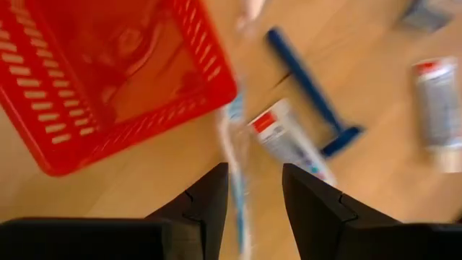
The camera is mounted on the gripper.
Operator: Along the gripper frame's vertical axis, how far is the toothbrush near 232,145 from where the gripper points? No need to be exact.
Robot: Down by 2 cm
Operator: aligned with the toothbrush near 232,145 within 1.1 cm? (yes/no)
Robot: No
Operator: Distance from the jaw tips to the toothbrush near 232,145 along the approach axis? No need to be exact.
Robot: Approximately 8 cm
